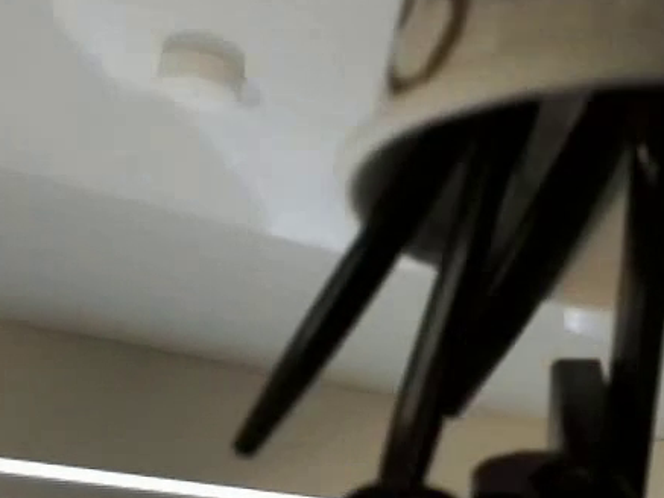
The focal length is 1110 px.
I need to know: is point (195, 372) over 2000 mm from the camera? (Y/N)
N

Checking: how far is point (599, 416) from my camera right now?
141 mm

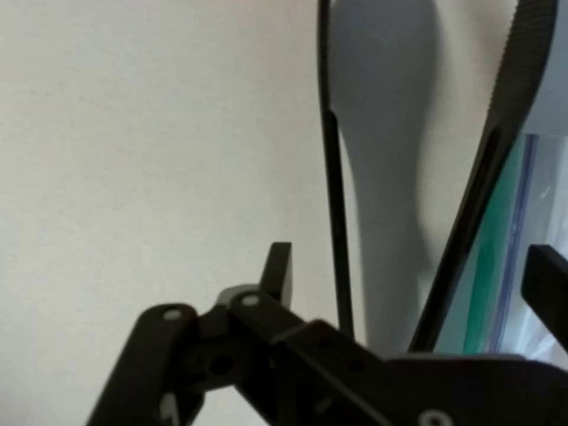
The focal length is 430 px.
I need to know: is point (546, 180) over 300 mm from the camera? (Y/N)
N

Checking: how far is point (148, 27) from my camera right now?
160 mm

